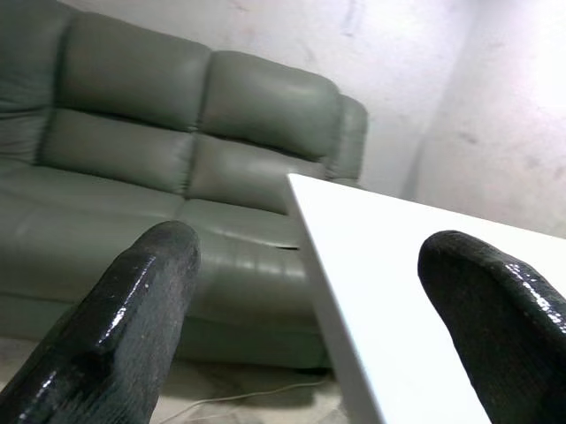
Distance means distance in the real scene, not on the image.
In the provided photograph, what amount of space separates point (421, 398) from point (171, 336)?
23.0cm

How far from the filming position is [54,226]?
857 millimetres

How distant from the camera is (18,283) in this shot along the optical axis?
0.852m

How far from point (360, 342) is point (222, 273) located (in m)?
0.643

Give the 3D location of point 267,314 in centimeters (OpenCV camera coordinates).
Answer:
(-4.6, 27.1, 93.3)

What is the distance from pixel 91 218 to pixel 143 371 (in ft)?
3.147

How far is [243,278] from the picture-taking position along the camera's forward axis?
0.901 meters

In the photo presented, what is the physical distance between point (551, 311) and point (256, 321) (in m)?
0.933

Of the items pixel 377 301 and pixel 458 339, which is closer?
pixel 458 339

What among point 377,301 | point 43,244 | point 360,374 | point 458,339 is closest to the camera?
point 458,339

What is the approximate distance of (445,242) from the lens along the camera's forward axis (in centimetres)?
8.9

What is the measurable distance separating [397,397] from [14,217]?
0.943m

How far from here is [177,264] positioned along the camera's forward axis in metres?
0.081

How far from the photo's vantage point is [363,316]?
0.326m

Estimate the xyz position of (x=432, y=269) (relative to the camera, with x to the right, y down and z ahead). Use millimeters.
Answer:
(39, 16, 94)

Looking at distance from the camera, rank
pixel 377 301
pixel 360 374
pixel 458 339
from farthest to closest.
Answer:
pixel 377 301 > pixel 360 374 > pixel 458 339

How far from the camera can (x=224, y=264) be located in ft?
2.959

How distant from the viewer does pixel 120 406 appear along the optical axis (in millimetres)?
60

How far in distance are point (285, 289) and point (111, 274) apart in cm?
88.0

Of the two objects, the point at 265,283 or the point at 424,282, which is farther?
the point at 265,283

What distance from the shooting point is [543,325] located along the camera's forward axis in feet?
0.200

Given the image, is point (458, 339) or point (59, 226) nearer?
point (458, 339)

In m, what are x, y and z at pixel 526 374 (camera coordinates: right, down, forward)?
(0.043, 0.029, 0.064)
